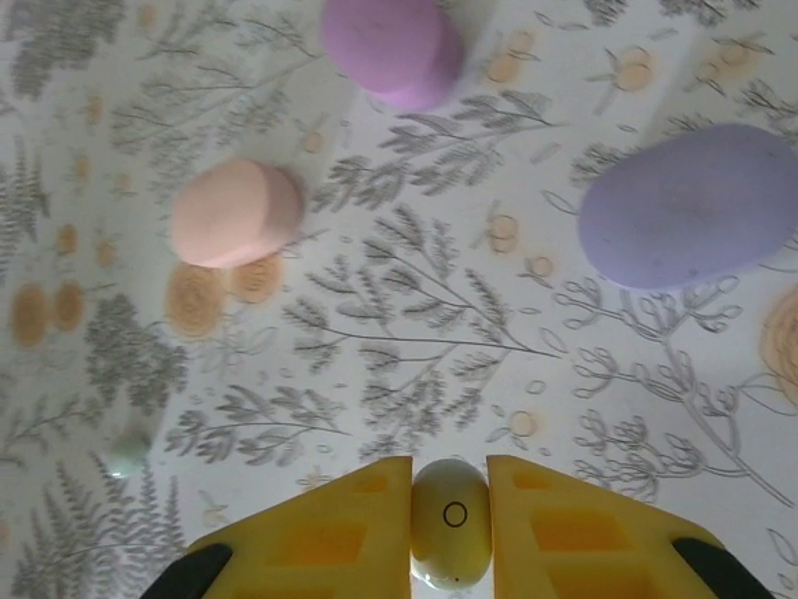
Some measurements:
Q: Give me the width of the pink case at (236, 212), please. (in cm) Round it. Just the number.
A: 4
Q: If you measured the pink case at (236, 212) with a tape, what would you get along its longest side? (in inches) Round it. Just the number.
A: 2
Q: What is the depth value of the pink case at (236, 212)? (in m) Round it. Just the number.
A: 0.22
